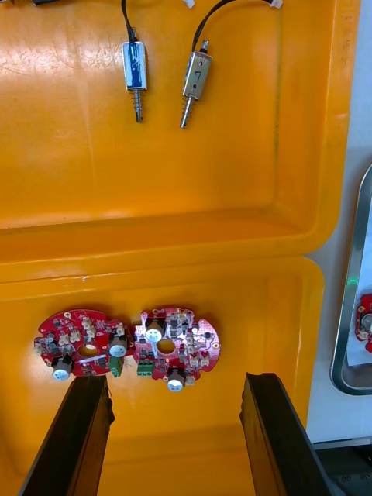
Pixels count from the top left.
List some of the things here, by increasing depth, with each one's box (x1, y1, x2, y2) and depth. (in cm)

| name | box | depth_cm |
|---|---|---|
| small metal solenoid | [122, 29, 147, 122] | 21.0 |
| small metal solenoid | [180, 40, 212, 129] | 21.2 |
| orange plastic tray | [0, 0, 360, 282] | 25.8 |
| red circuit board | [34, 309, 134, 377] | 28.8 |
| red circuit board | [133, 308, 221, 385] | 30.0 |
| orange plastic tray | [0, 258, 323, 496] | 30.7 |
| silver metal tray | [330, 165, 372, 395] | 33.6 |

